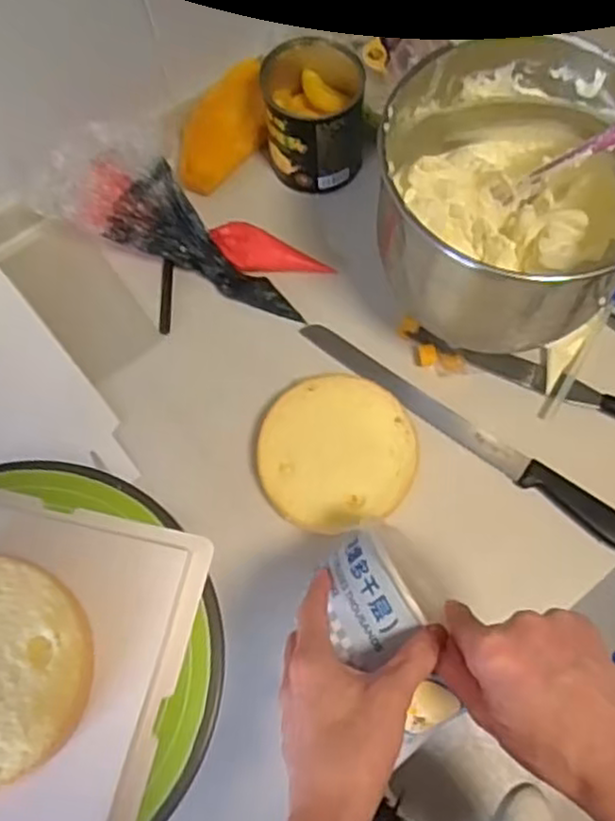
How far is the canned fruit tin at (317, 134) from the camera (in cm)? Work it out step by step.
Edge pixels: (312, 36), (312, 194)
Physical size ≈ 16.3 cm
Size in the image = 194 − 36 = 158 px
Focal length ≈ 720 px
Depth = focal length × physical size / size in the image = 720 × 16.3 / 158 = 74.3 cm
